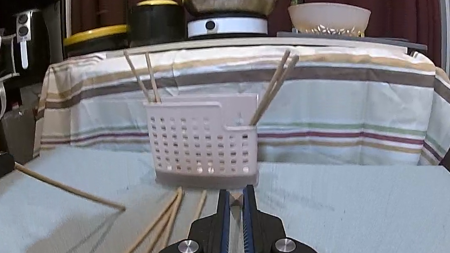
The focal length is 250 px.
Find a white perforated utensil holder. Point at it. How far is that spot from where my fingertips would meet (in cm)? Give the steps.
Where the fingertips would meet: at (237, 203), depth ~ 12.9 cm
White perforated utensil holder: at (204, 143), depth ~ 40.3 cm
Ahead = object depth - fingertip depth = 40.3 - 12.9 = 27.4 cm
Right of the fingertips ~ -5.1 cm
Down from the fingertips ~ -2.1 cm
Straight-line distance = sqrt(ahead**2 + right**2 + down**2) = sqrt(27.4**2 + (-5.1)**2 + (-2.1)**2) = 27.9 cm
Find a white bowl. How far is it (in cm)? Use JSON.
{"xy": [335, 16], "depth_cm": 54.2}
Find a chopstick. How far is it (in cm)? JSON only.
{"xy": [116, 205], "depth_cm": 36.8}
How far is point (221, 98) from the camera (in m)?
0.442
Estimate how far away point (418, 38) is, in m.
0.734
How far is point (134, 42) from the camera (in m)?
0.801
